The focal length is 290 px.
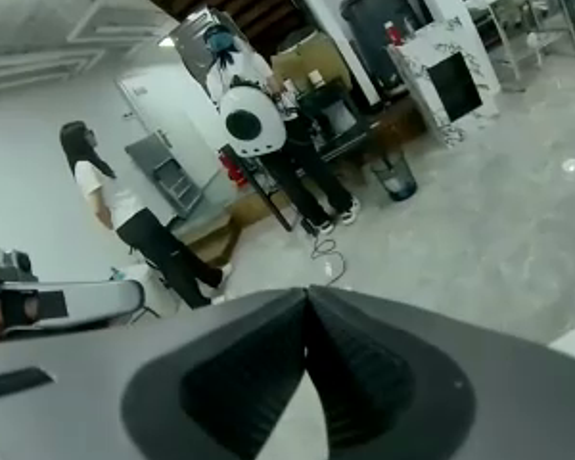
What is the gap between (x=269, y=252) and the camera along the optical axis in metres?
2.325

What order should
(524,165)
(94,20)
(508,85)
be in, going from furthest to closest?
(94,20), (508,85), (524,165)

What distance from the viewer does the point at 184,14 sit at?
2.684 m

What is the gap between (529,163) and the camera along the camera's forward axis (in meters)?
1.212

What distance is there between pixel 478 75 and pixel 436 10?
2.452 ft

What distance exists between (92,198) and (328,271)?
1470mm

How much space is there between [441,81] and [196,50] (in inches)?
83.80

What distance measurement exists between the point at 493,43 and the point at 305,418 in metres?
2.995

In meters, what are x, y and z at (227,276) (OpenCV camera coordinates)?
(-0.489, 0.390, 2.421)

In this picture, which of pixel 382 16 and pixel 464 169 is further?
pixel 382 16

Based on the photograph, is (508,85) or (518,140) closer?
(518,140)

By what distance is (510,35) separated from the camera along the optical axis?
5.865 ft

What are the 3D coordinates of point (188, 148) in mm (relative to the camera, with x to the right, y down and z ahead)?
(-1606, -1248, 4428)

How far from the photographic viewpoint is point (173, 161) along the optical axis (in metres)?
3.629

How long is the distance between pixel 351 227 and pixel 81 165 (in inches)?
68.90

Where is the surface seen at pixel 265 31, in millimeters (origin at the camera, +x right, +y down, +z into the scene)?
(-338, -2609, 3260)

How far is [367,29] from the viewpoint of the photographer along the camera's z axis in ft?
6.682

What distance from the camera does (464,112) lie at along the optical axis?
5.422ft

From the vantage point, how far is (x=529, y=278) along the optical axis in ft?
2.926

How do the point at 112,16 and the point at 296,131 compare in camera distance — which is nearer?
the point at 296,131

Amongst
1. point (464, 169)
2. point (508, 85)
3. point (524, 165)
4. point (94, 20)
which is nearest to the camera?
point (524, 165)

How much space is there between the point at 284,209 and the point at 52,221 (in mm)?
2151

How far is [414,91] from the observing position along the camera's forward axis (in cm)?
182.6
